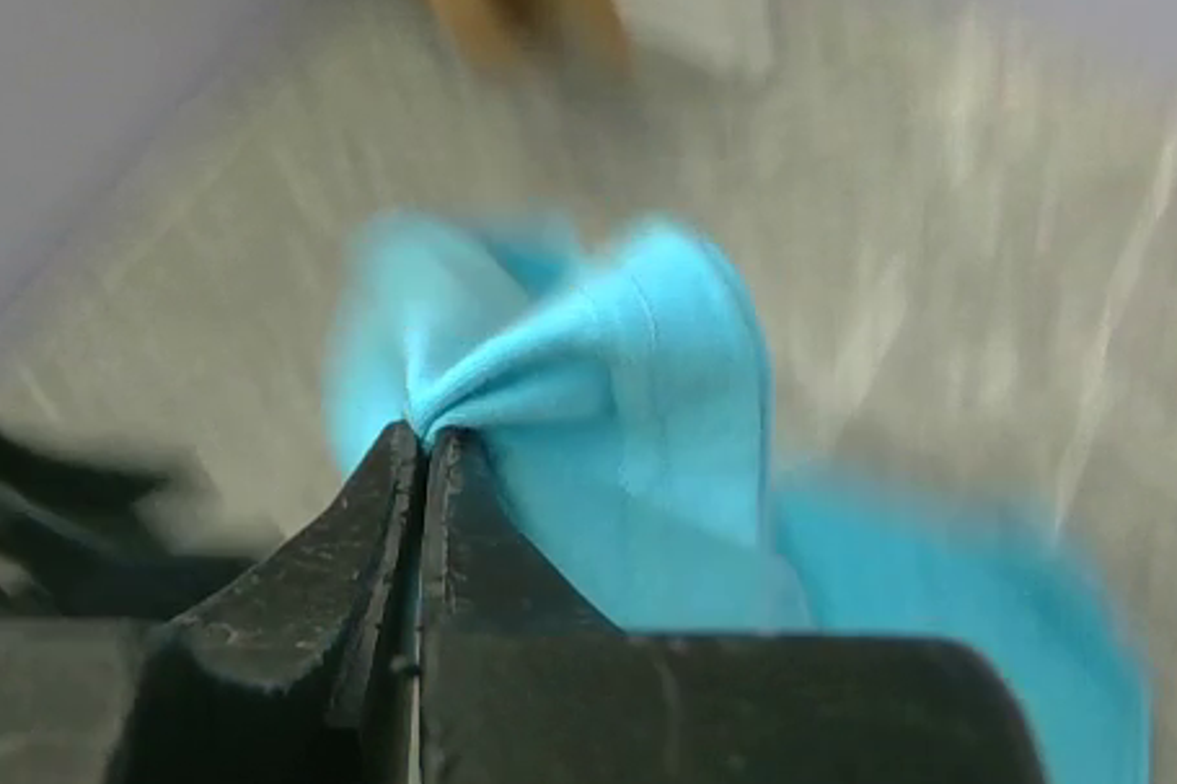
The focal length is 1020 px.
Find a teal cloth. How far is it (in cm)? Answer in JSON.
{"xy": [609, 376], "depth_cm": 13.7}
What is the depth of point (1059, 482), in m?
0.460
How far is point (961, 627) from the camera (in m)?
0.447
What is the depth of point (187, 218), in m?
0.683
